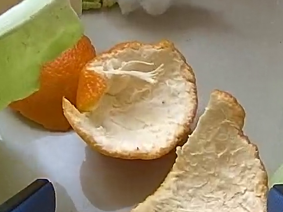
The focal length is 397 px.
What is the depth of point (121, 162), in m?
0.194
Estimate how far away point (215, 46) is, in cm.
26.5
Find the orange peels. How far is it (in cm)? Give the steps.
Pixel: (133, 99)
Edges: (63, 104), (198, 97)
Apparent span = √((198 − 63)² + (104 − 97)²) = 135 px
True span ≈ 6.8 cm
Distance = focal length × true span / apparent span = 397 × 6.8 / 135 = 20.0 cm
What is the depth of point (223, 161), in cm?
16.8
